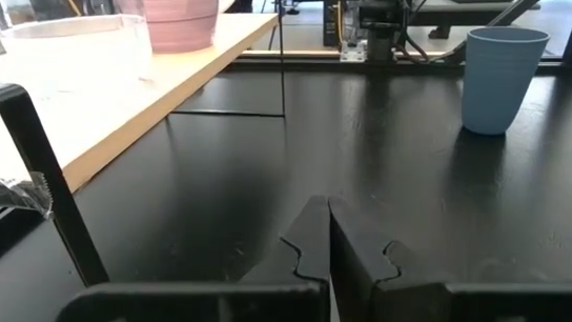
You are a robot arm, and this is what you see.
I need the actual distance from the spot at <489, 20> to the spot at <163, 52>, not the on-screen one. Report lengths in m. Just the number.
1.102
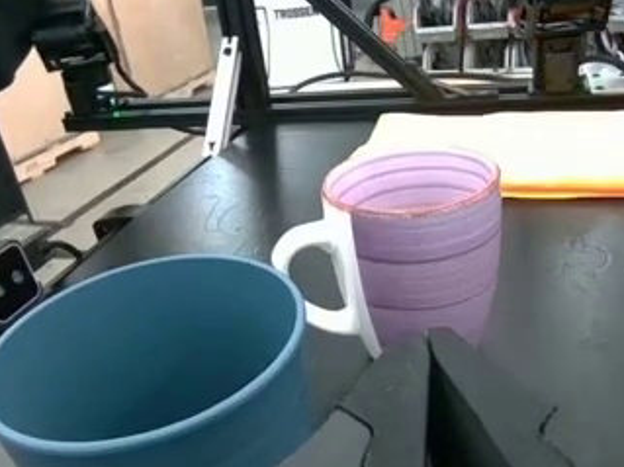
I need the actual distance from the spot at <564, 391> to the spot at <55, 249>, not the on-screen one. Report lengths in m. Just the number.
0.381
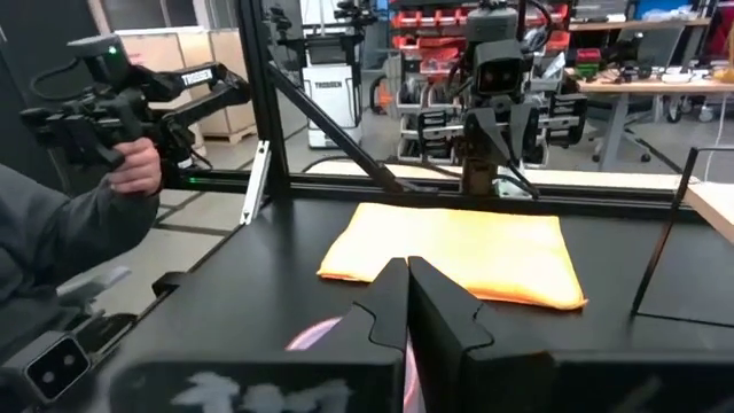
I need the actual distance from the spot at <205, 238> to the spot at <391, 83>, not the on-screen one. Report lengths in m. Just the number.
1.542
